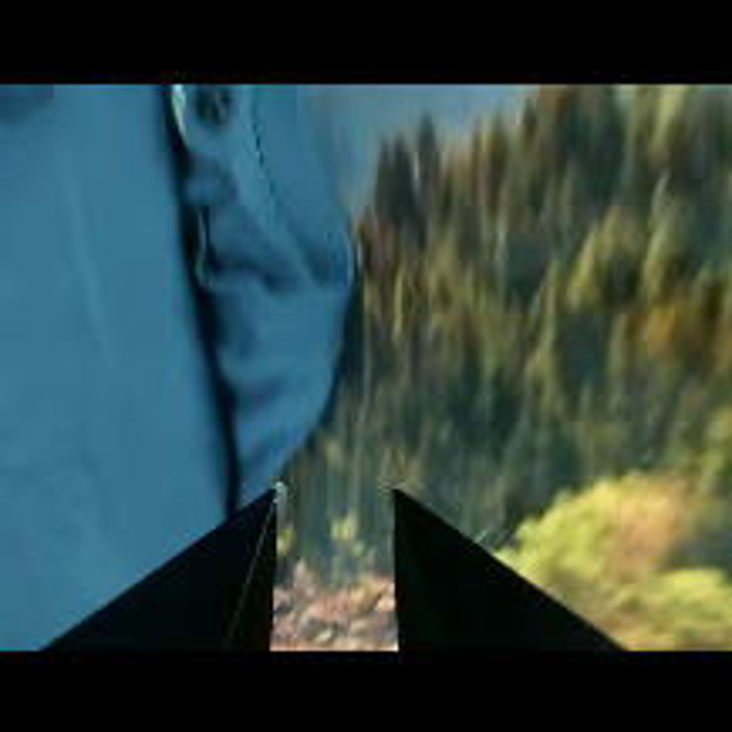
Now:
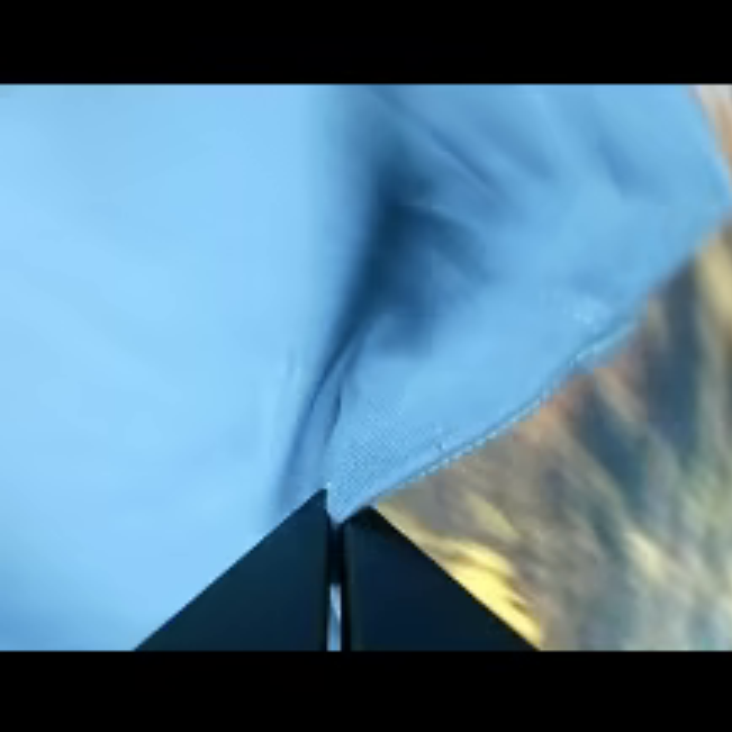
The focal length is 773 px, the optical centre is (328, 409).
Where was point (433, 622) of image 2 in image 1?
on the gripper
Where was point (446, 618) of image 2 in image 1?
on the gripper
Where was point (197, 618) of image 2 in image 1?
on the gripper
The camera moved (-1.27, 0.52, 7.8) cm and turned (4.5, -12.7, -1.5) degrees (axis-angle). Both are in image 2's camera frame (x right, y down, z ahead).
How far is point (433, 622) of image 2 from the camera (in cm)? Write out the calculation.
Same point in image 1: it moves with the camera, so can't triangulate
Depth by eye ≈ 12.9 cm
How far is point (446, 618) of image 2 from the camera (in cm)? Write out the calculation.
Same point in image 1: it moves with the camera, so can't triangulate
Depth by eye ≈ 13.0 cm
